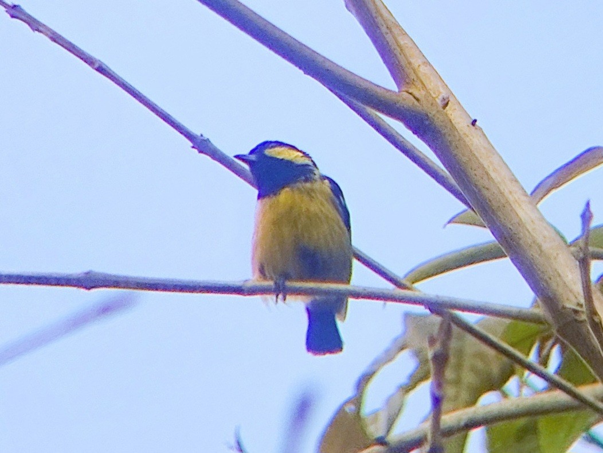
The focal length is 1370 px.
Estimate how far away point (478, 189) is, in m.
0.369
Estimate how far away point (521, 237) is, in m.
0.364
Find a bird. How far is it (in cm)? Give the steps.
Location: (301, 235)
Opposite edges: (274, 140), (335, 352)
Span in pixels = √((335 - 274)² + (352 - 140)²) = 221 px
Actual span ≈ 9.7 cm
Depth = focal length × actual span / span in pixels = 1370 × 9.7 / 221 = 60.1 cm
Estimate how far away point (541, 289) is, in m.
0.358
